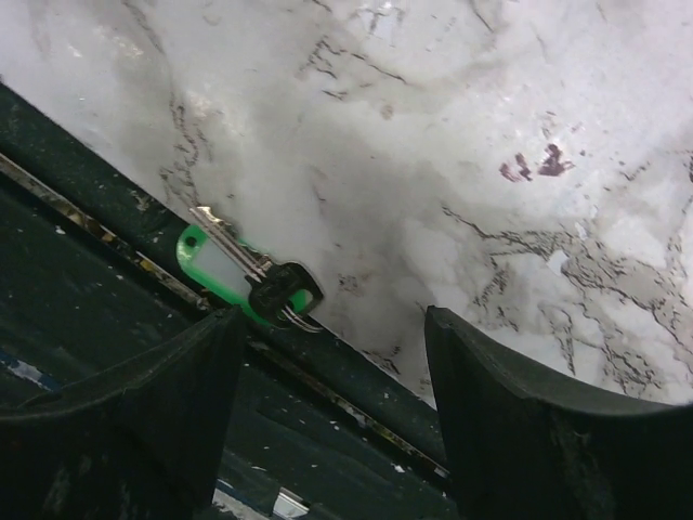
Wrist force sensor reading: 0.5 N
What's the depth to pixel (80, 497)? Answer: 6.3 centimeters
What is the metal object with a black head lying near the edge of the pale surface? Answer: It is a key.
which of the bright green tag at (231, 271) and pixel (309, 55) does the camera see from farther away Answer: the bright green tag at (231, 271)
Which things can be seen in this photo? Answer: Keys, a green tag, a marbled surface, a dark scuffed surface and two gripper fingers.
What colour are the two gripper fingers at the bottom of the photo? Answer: The gripper fingers are black.
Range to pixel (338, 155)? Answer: 13.3 centimeters
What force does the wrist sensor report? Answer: 0.5 N
